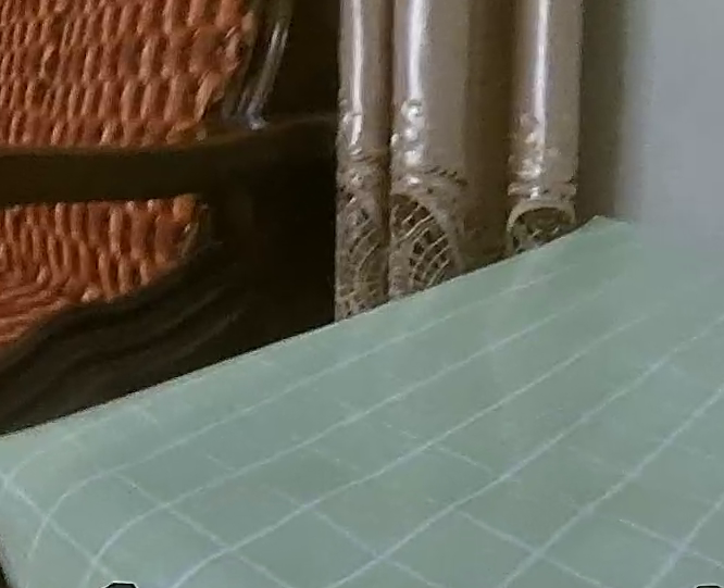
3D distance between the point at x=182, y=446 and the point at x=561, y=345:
20 cm
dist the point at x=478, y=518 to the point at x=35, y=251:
95 cm
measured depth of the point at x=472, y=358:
39 cm
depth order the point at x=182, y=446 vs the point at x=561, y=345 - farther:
the point at x=561, y=345
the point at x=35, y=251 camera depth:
107 cm
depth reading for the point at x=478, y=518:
26 cm
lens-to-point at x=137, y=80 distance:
89 cm
